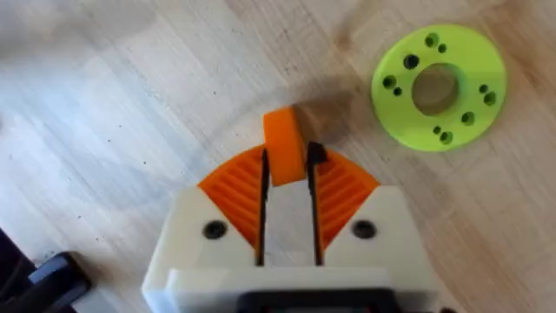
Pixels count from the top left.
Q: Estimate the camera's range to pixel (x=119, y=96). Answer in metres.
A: Approx. 0.276 m
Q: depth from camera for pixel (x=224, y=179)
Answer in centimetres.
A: Approx. 16.8 cm
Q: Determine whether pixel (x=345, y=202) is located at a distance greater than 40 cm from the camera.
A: Nope
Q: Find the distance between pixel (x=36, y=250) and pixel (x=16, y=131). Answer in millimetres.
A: Approx. 117 mm
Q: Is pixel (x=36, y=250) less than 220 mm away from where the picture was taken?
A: Nope
